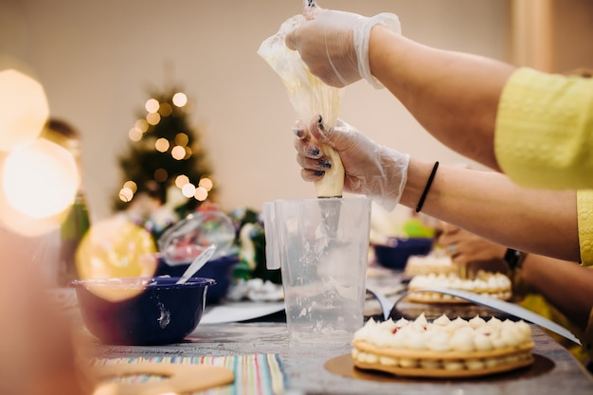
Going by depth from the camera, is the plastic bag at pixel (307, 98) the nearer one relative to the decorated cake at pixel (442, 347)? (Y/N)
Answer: N
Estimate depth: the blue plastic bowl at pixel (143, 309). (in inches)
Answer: The camera is 42.9 in from the blue plastic bowl at pixel (143, 309).
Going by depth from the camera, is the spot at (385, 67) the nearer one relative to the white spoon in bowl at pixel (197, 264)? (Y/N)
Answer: Y
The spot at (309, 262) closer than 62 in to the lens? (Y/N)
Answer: Y
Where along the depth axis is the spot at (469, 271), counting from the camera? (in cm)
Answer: 168.5 cm.
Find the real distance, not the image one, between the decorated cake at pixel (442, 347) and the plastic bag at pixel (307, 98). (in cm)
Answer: About 38.9 cm.
